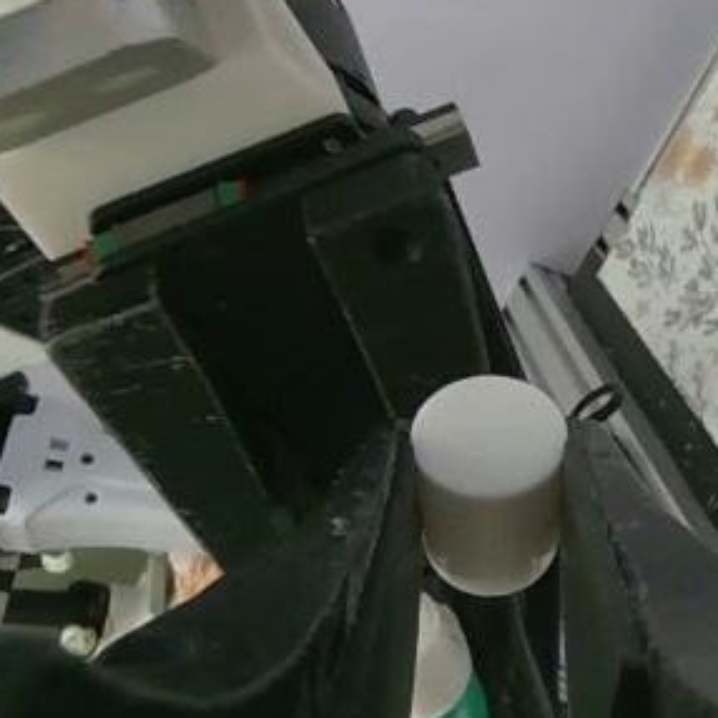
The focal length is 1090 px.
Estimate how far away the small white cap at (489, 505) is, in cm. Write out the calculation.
Physical size: about 2.7 cm
Edge pixels: (489, 377), (489, 596)
Size in the image = 596 - 377 = 219 px
Depth = focal length * physical size / size in the image = 1090 * 2.7 / 219 = 13.4 cm
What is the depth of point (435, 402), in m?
0.138
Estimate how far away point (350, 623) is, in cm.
8.2
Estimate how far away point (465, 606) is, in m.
0.189
